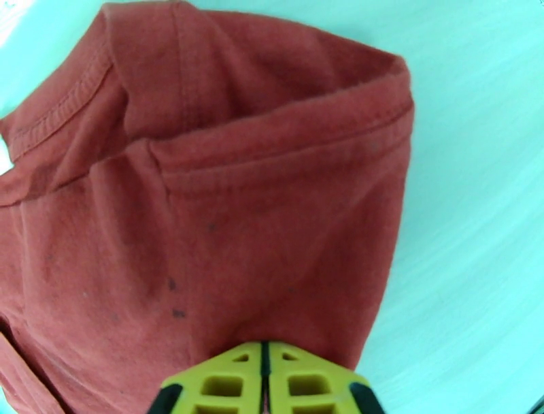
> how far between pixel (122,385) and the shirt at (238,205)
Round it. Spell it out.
four inches
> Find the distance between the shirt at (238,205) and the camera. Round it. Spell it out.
three inches
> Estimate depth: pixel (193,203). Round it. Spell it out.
three inches
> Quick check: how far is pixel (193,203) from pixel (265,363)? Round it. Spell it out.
two inches
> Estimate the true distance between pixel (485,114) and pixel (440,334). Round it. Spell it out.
three inches
